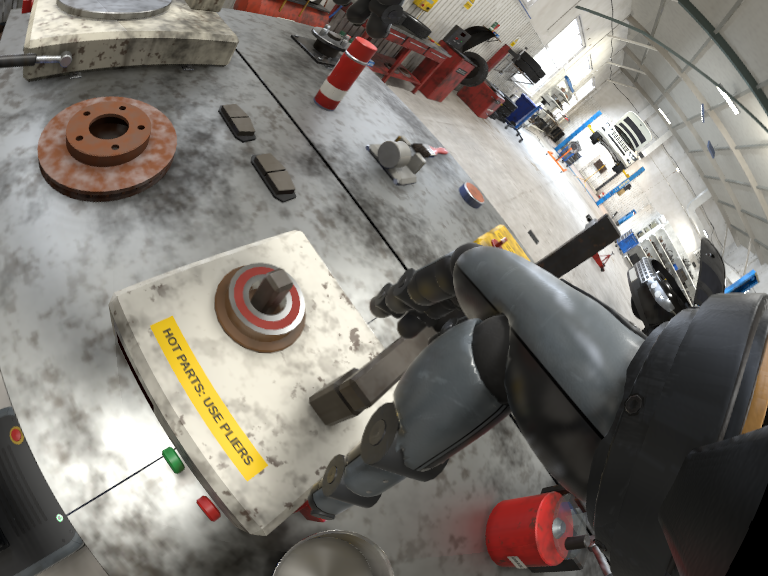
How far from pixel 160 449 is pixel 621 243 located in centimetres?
1312.3

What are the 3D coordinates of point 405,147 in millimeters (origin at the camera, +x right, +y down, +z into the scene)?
(51, -336, 777)

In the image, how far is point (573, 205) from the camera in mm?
7989

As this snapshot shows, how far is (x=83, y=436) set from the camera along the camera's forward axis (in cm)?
22.8

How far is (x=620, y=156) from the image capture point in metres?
10.191

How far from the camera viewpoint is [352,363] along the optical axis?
0.373 metres

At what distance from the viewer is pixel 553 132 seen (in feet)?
47.423

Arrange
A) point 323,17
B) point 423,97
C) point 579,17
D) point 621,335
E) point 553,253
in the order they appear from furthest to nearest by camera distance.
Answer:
1. point 579,17
2. point 423,97
3. point 323,17
4. point 553,253
5. point 621,335

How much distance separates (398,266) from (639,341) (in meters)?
0.601

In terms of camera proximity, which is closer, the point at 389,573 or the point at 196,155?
the point at 389,573

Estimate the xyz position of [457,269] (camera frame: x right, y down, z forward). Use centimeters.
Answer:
(2.7, -0.7, 12.3)

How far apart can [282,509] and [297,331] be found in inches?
6.95

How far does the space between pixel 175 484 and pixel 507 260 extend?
0.365m

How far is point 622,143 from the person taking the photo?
994.4cm

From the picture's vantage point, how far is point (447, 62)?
4.264m

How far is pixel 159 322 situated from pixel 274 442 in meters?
0.150

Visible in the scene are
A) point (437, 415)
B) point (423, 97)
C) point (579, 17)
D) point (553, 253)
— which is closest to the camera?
point (437, 415)

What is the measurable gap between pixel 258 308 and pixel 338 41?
3.708 ft

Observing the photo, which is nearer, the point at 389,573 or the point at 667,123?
the point at 389,573

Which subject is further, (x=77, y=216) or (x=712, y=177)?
(x=712, y=177)

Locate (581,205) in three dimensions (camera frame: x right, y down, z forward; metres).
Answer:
(6.056, -2.530, 9.174)

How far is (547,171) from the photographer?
8068 millimetres

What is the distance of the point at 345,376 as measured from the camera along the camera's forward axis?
0.954ft
